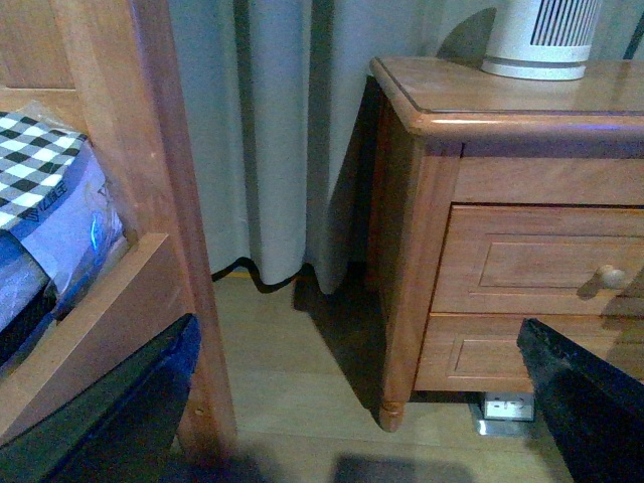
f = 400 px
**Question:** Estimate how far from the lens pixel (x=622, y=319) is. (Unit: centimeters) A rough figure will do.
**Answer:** Its depth is about 47 cm.

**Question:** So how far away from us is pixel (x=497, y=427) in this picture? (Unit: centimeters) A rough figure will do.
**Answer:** I'd say 64 cm.

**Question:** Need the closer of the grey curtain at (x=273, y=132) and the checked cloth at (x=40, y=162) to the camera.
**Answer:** Closer: the checked cloth

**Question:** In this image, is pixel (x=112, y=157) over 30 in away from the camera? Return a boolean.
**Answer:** false

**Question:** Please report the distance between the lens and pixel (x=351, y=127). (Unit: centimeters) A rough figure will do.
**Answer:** 69 cm or so.

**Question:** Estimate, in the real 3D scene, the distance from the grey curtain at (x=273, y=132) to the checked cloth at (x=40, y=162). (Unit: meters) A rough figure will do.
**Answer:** I get 0.48 m.

